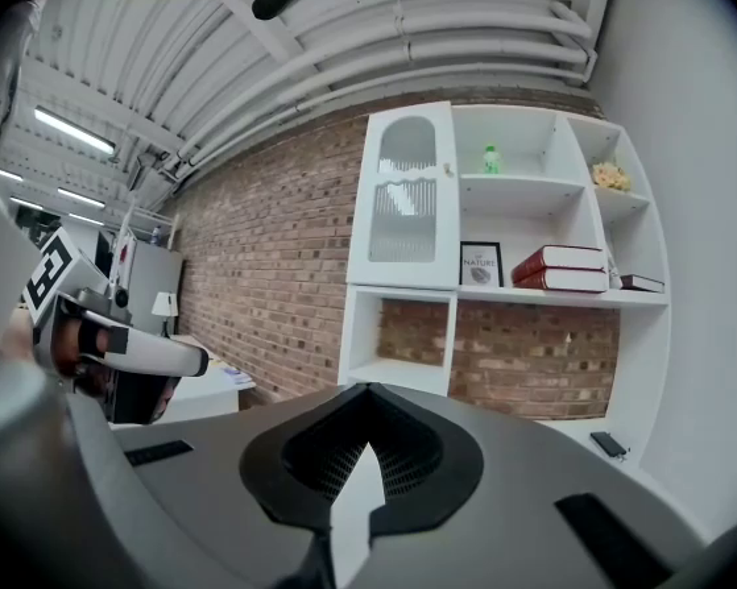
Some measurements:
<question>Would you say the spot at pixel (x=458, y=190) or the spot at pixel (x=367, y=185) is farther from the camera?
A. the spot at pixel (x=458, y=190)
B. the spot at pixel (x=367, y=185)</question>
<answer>B. the spot at pixel (x=367, y=185)</answer>
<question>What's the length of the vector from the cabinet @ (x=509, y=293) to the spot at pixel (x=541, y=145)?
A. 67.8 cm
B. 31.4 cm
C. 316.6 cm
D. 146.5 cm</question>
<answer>A. 67.8 cm</answer>
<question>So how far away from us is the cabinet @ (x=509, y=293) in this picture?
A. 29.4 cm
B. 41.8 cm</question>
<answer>B. 41.8 cm</answer>
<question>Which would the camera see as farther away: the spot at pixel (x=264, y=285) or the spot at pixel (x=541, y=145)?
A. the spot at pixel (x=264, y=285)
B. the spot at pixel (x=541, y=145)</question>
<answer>A. the spot at pixel (x=264, y=285)</answer>
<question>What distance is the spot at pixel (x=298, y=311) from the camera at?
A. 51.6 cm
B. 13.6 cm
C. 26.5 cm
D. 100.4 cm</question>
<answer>D. 100.4 cm</answer>
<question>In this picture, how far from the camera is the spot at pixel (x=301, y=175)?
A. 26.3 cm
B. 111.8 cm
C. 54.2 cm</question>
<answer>B. 111.8 cm</answer>
